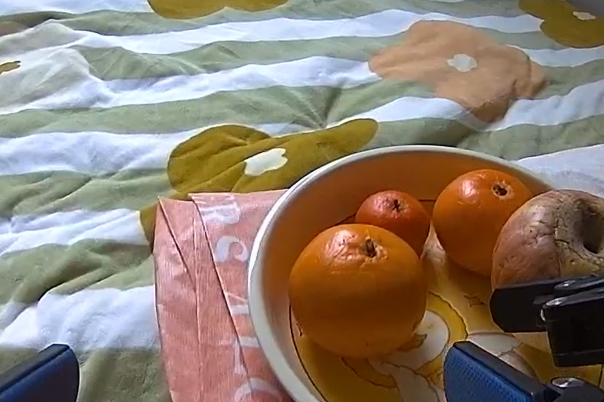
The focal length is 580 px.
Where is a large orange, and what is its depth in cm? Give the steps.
Position in the image: (355, 283)
Opposite edges: (288, 290), (426, 290)
Apparent size = 426 - 288 = 138 px
Physical size ~ 5.8 cm
Depth = focal length * physical size / apparent size = 580 * 5.8 / 138 = 24.4 cm
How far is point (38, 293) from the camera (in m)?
0.52
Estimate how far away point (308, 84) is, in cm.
78.7
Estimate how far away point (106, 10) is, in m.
0.93
